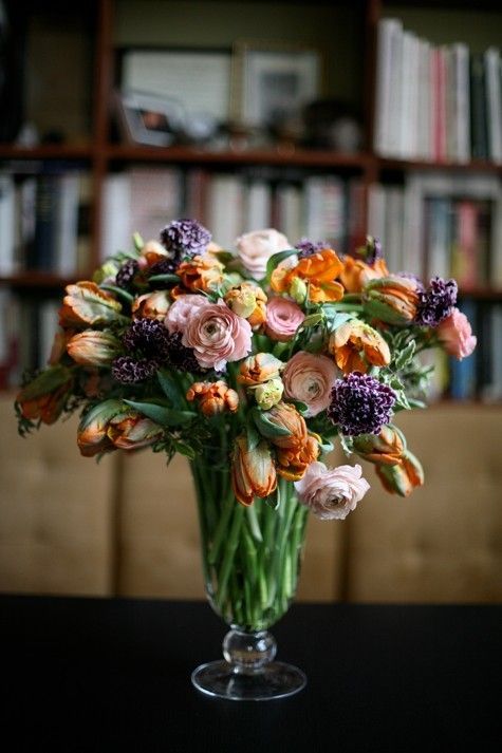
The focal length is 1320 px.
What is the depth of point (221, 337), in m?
1.209
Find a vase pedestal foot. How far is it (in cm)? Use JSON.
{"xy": [248, 682], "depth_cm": 135.4}
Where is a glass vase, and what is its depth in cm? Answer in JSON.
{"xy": [248, 582], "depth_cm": 134.9}
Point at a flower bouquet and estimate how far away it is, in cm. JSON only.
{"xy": [248, 401], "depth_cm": 127.5}
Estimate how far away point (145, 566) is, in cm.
218.3
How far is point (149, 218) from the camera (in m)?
2.490
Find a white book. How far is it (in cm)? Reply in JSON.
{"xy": [385, 83], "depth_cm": 241.9}
